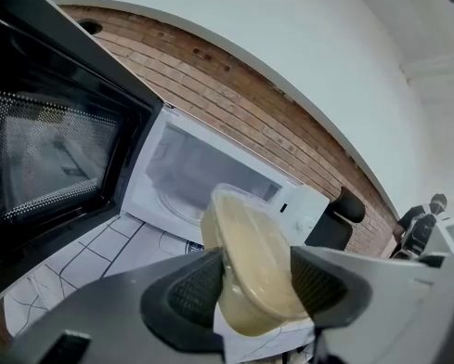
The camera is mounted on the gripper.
Q1. What distance is the surface at 274,178 from the camera at (centimetres)?
A1. 29.2

Q2. What's the as-the-crow-flies distance from the surface at 378,181 to the surface at 149,109 (centimetres)?
A2. 142.6

Q3. What depth would a depth sensor at the camera report for the surface at 325,186 (centimetres)?
A3. 82.4

Q4. the depth at the surface at 179,71 (centimetres)?
A4. 60.1

Q5. depth from camera for the surface at 149,109
Measure in centimetres.
A5. 19.9

